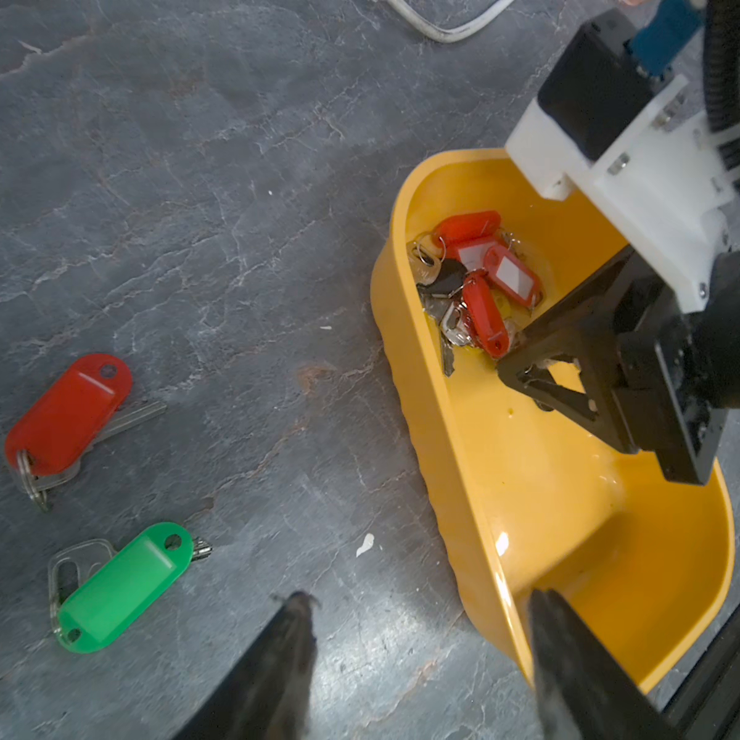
Q: The green-tagged key sits on which side of the fingers, left or right?
A: Left
Q: How far is the green-tagged key in front of your fingers, counting only the direction they point? Report lengths in cm.
A: 4.2 cm
